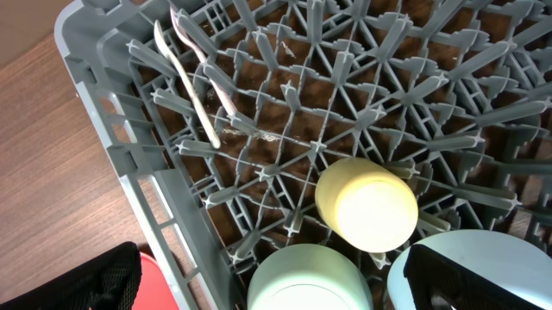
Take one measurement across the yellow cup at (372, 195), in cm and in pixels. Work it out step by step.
True size: about 5.8 cm
Edges: (341, 237), (390, 172)
Size in pixels = sqrt((390 - 341)^2 + (237 - 172)^2) = 81 px
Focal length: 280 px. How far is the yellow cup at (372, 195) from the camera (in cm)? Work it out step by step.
Depth = focal length * true size / size in pixels = 280 * 5.8 / 81 = 20.0 cm
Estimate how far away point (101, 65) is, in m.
0.290
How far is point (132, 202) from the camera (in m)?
0.239
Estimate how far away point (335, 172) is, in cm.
24.3
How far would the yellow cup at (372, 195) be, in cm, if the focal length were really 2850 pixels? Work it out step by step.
Depth = focal length * true size / size in pixels = 2850 * 5.8 / 81 = 204.1 cm
